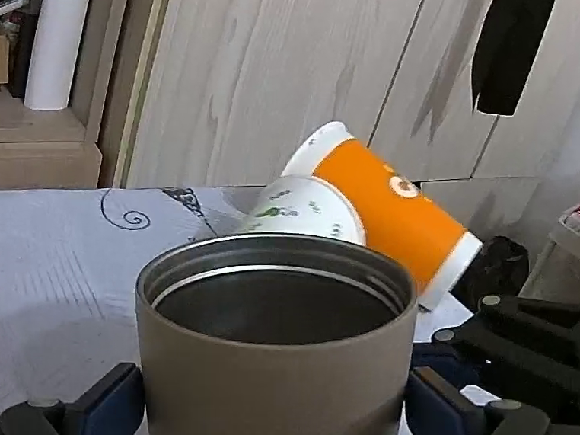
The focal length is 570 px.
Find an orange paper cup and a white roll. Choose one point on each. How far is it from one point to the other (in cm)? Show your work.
Orange paper cup: pixel (408, 228), depth ≈ 37.5 cm
White roll: pixel (65, 1), depth ≈ 61.5 cm
Gap across the image ≈ 44.3 cm
Depth gap = 61.5 - 37.5 = 24.0 cm
Straight-line distance = √(gap across the image² + depth gap²) = √(44.3² + 24.0²) = 50.4 cm
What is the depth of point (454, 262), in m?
0.365
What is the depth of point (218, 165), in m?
0.739
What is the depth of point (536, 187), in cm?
140.5
